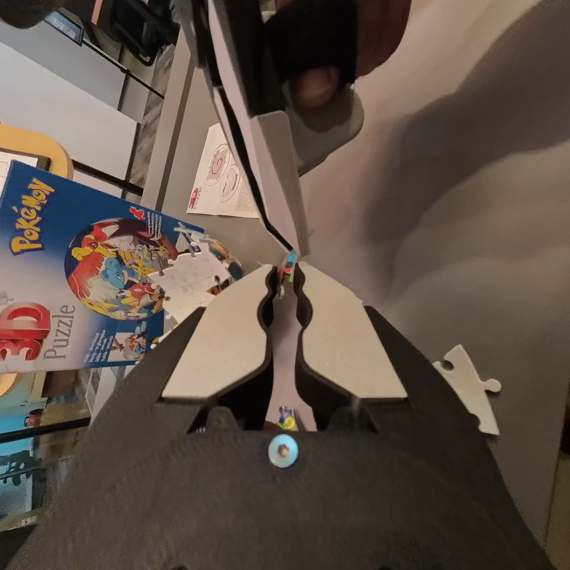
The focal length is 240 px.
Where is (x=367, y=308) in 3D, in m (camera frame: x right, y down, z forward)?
(0.032, 0.009, 0.093)

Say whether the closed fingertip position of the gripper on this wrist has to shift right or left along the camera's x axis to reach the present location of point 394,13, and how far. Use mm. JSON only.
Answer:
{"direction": "right", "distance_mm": 49}

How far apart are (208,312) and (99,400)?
0.710m

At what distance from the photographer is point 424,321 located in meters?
0.142

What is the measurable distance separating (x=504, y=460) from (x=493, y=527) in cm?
10.4

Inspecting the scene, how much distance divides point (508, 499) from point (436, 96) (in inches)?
8.20

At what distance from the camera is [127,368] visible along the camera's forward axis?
48.7 cm

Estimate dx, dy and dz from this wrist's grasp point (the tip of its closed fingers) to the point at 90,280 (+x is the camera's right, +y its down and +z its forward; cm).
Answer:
(-20.7, 0.6, 11.2)

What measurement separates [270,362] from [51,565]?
0.169 feet

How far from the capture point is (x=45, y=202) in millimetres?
232

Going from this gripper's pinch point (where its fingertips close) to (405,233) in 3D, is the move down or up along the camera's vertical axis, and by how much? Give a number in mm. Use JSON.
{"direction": "up", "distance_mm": 24}

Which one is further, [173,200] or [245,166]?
[173,200]

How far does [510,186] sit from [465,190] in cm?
1.9

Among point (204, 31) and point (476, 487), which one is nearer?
point (476, 487)

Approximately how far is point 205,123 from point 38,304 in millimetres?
371

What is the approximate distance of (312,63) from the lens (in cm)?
9.1

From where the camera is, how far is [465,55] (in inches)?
5.92

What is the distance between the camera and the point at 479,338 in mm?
123

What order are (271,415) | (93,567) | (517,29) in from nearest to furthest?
(93,567), (517,29), (271,415)

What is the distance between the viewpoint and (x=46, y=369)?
22.6 cm

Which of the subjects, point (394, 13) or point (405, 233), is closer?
point (394, 13)

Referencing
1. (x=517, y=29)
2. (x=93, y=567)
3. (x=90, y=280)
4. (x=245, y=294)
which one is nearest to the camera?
(x=93, y=567)

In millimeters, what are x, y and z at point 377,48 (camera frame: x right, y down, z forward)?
(44, -113, 114)

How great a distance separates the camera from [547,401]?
104 mm

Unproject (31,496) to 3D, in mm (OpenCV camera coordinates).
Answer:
(-4202, 3504, 3956)

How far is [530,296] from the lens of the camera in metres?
0.113

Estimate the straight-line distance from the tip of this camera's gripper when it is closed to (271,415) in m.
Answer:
0.142
